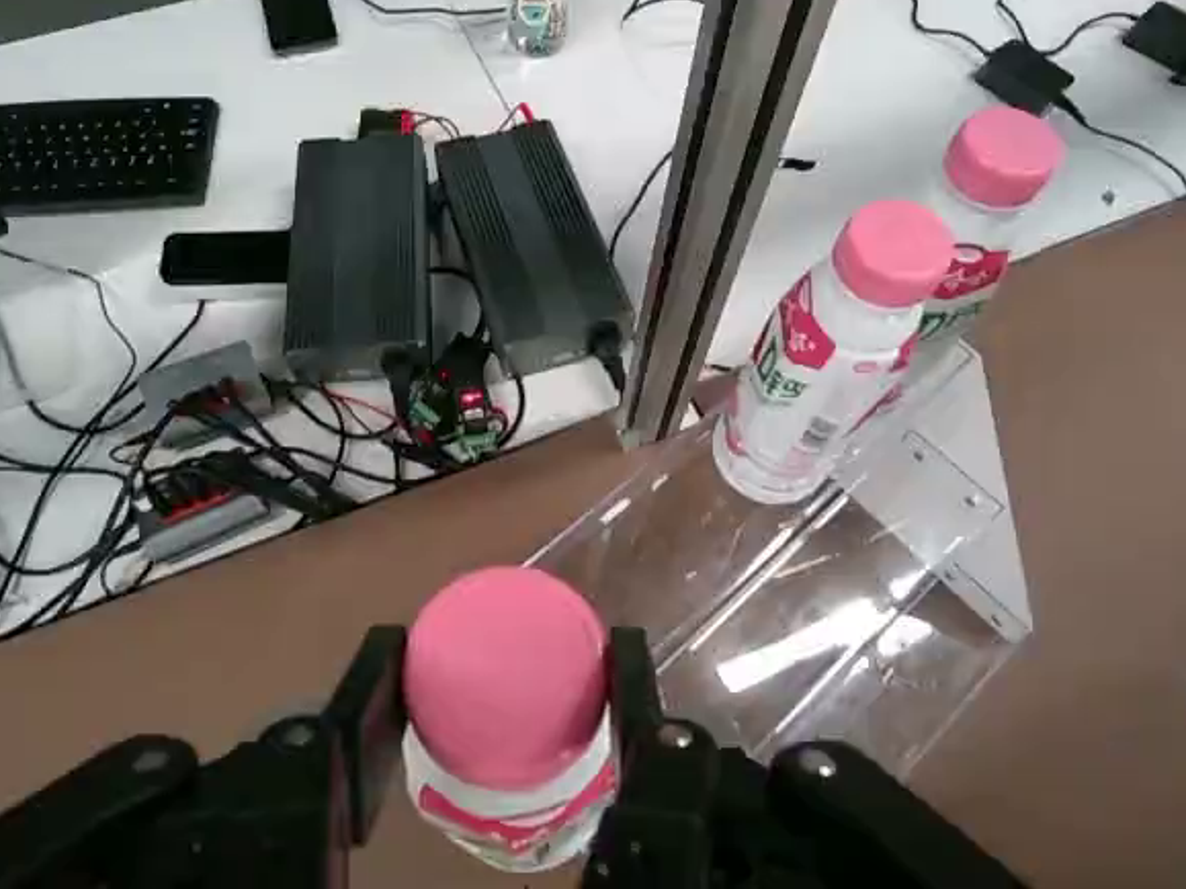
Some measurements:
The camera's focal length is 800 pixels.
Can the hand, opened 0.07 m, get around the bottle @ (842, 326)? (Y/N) Y
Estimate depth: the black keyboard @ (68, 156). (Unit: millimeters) About 813 mm
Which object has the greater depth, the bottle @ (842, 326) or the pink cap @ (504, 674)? The bottle
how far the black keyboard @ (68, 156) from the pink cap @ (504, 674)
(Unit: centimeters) About 88.8 cm
